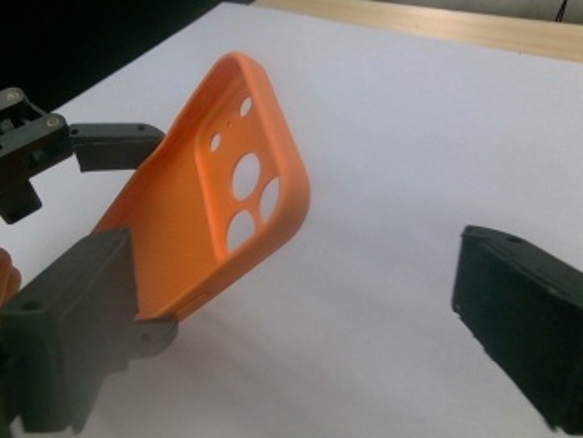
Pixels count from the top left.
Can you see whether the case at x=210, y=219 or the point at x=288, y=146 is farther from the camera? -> the case at x=210, y=219
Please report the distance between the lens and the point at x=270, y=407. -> 20.2 centimetres
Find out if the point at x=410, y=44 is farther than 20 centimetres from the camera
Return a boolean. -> true
